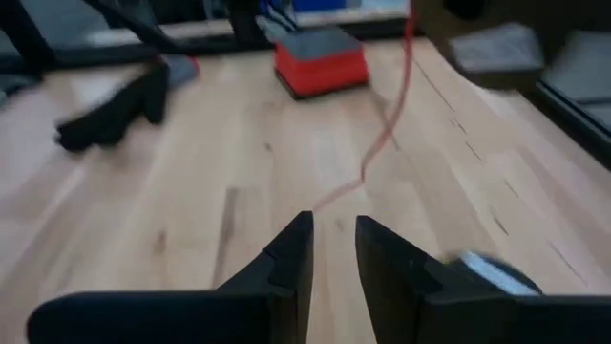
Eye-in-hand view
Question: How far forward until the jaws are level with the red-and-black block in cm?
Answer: It's 31.7 cm.

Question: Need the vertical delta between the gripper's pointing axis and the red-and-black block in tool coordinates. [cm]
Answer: You need 4.5 cm up.

